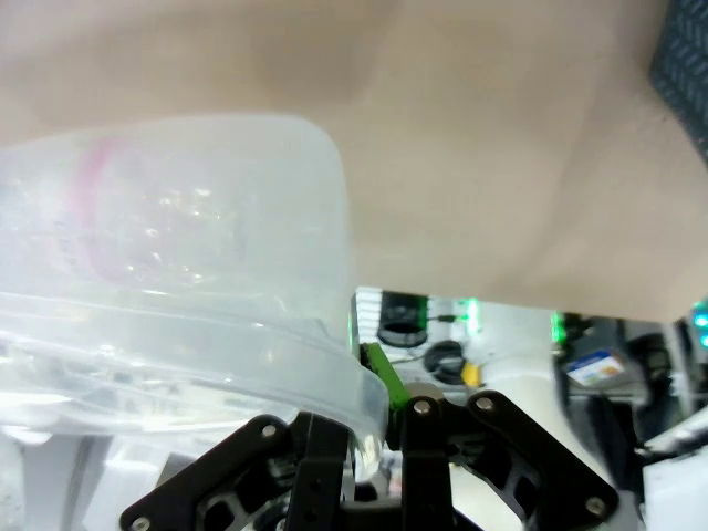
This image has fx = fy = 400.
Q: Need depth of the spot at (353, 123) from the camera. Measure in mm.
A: 280
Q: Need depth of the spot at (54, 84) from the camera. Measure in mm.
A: 255
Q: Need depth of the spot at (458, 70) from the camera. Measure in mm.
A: 236
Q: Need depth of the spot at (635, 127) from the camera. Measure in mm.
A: 239
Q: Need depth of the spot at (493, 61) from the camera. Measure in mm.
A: 226
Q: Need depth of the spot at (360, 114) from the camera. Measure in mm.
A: 273
